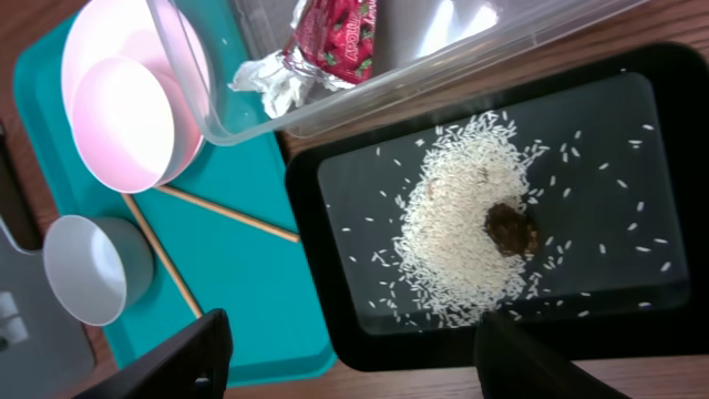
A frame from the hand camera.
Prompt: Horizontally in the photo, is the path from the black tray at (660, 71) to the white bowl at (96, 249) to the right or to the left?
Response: Left

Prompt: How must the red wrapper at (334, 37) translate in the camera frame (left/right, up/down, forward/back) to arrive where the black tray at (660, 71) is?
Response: Right 20.3 cm, down 3.1 cm, back 2.4 cm

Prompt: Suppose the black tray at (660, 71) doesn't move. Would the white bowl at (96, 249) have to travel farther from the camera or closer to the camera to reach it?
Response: Closer

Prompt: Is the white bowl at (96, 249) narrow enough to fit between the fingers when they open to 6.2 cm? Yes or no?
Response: No

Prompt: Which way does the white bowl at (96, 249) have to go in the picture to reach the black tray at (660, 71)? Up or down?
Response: Up

